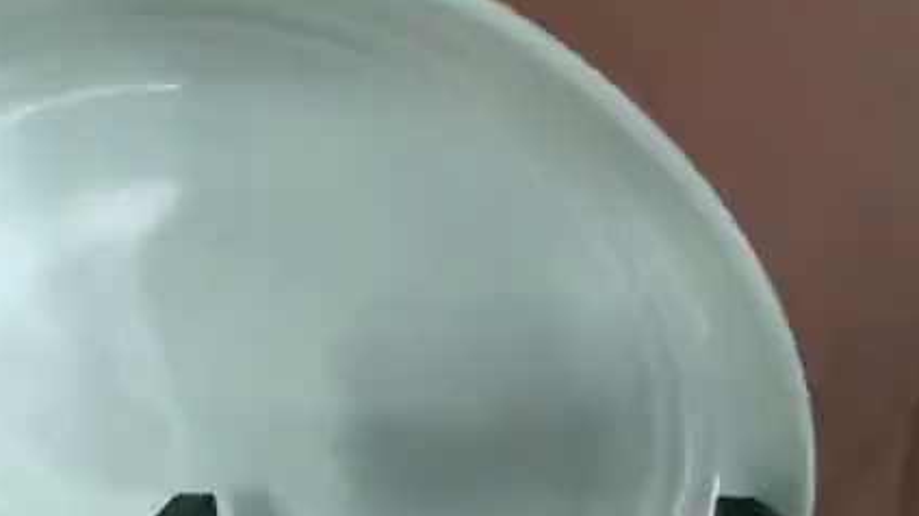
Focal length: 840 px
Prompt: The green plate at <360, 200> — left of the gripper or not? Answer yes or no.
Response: yes

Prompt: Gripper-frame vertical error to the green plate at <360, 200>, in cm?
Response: up 5.8 cm

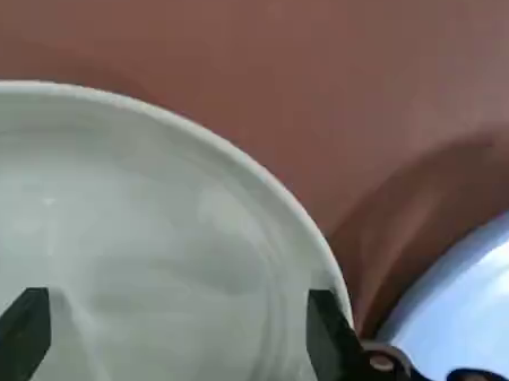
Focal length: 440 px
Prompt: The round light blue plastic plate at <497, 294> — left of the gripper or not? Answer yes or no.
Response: no

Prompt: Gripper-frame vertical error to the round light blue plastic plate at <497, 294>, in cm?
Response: down 0.4 cm

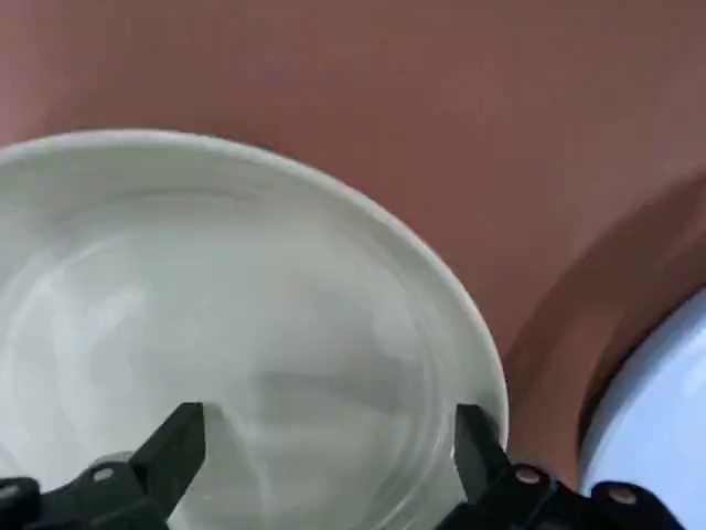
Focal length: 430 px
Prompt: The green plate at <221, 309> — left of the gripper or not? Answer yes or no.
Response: yes

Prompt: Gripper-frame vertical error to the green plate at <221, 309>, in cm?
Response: up 4.0 cm

